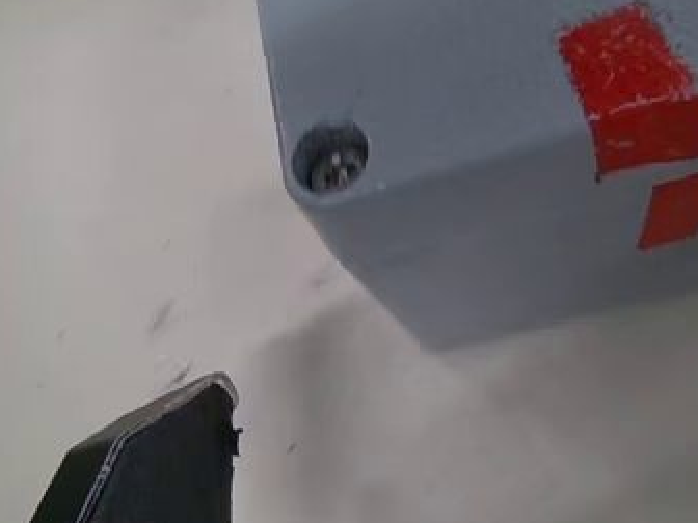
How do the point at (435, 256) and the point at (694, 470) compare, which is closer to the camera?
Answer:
point at (435, 256)
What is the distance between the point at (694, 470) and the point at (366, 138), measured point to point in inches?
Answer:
2.7
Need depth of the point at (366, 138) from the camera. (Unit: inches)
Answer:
2.9
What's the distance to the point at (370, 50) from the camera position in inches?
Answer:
3.0
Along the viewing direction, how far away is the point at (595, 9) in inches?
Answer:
2.8
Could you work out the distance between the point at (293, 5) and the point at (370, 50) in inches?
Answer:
0.4
